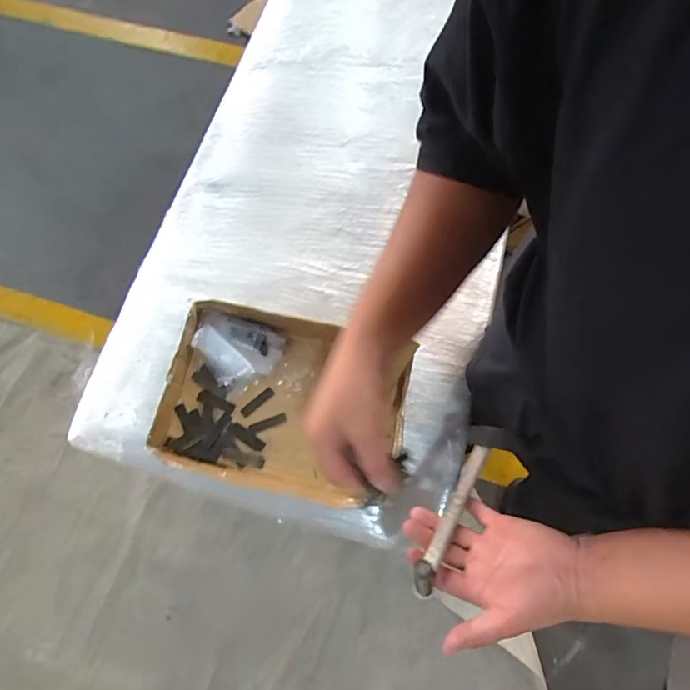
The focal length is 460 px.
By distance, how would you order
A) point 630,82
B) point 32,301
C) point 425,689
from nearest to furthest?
point 630,82 < point 425,689 < point 32,301

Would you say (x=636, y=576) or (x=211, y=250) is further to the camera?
(x=211, y=250)

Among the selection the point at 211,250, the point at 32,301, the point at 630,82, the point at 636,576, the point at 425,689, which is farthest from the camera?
the point at 32,301

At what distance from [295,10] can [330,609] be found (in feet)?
4.714

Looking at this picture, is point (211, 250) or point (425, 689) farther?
point (425, 689)

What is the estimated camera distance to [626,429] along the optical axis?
12.30 inches

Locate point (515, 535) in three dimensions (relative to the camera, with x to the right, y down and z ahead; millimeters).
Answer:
(166, 185, 452)

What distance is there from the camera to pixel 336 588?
127.3 cm

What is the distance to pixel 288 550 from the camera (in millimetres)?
1271

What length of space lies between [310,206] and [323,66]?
1.026 ft

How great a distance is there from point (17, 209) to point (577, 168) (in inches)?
78.49

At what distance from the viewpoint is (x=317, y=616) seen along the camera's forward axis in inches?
49.56

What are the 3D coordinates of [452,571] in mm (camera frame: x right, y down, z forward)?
(110, 231, 474)

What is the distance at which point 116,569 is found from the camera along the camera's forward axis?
1.330 metres

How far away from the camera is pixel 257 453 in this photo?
687 millimetres

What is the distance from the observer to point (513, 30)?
0.844ft

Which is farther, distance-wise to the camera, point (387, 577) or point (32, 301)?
point (32, 301)

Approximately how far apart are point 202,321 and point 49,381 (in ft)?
3.662

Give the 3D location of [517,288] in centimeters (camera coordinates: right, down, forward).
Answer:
(19.3, -6.3, 52.0)

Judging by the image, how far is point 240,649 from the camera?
123.0 centimetres

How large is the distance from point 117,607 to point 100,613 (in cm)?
5.1

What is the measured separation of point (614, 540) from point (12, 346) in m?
1.741

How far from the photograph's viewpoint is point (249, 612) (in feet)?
4.081
